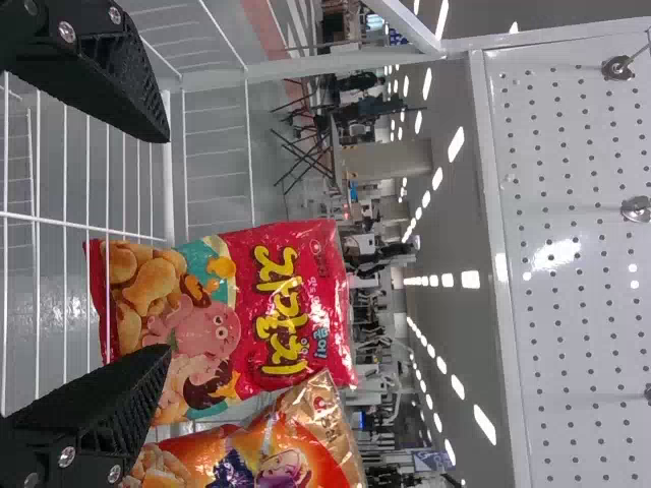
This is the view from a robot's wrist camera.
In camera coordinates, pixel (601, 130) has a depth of 391 mm.
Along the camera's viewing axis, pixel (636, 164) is 384 mm out.
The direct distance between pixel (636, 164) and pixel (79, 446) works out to 476 mm.
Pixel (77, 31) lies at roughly 100 mm from the camera.
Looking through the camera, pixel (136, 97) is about 125 mm away.
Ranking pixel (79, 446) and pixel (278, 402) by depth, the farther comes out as pixel (278, 402).
